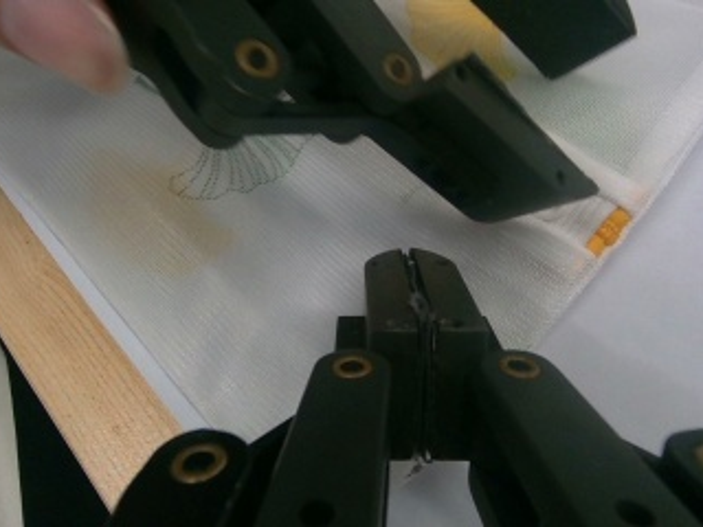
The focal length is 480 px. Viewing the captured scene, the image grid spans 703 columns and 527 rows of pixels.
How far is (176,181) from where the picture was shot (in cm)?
13.9

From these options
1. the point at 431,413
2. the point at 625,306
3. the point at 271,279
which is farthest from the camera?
the point at 271,279

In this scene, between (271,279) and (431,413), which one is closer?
(431,413)

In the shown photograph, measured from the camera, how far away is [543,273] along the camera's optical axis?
10.7cm

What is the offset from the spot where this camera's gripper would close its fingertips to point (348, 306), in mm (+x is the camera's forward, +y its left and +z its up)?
(4, 13, -4)

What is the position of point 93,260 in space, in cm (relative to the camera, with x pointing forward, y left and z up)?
(13.7, 7.3, 0.1)

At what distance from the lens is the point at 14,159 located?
0.155 metres

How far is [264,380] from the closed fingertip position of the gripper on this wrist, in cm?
4.0

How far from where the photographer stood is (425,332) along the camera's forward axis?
0.231ft

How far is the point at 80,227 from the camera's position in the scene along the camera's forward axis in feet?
0.462

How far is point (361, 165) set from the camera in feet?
0.421

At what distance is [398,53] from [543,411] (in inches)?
2.54

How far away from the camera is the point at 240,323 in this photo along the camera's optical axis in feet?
0.401

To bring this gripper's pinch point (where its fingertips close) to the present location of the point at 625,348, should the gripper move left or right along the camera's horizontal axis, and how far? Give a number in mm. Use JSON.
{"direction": "right", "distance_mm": 46}

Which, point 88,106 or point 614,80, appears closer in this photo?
point 614,80

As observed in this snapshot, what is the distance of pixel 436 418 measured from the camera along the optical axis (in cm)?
7.1

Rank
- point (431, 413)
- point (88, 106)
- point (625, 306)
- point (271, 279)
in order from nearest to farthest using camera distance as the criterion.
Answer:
point (431, 413)
point (625, 306)
point (271, 279)
point (88, 106)

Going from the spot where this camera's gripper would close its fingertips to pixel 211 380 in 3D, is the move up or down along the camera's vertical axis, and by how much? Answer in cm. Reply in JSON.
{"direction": "down", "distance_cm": 2.3}

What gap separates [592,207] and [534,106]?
0.109 ft

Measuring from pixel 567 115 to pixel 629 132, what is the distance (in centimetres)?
1.5

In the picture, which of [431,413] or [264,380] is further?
[264,380]

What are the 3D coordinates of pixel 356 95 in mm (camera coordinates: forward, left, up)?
(86, -1, 30)

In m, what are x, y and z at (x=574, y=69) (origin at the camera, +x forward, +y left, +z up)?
(0.120, -0.057, 0.050)

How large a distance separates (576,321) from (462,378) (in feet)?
0.159

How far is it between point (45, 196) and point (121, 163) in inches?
1.03

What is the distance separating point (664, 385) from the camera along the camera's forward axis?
9.6 cm
